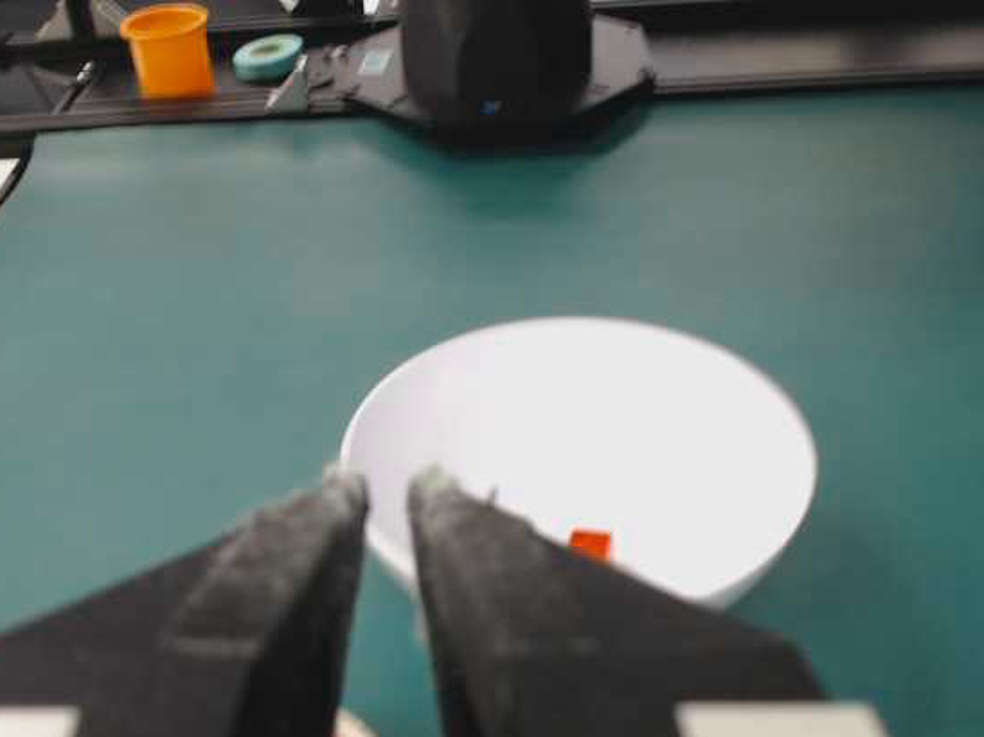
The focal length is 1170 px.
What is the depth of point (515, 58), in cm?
71.0
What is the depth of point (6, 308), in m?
0.607
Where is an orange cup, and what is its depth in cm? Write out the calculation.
Pixel: (166, 35)
Edge pixels: (132, 55), (207, 47)
Size in the image = √((207 − 132)² + (55 − 47)²) = 75 px
Physical size ≈ 5.0 cm
Depth = focal length × physical size / size in the image = 1170 × 5.0 / 75 = 78.0 cm
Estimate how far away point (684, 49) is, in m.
0.834
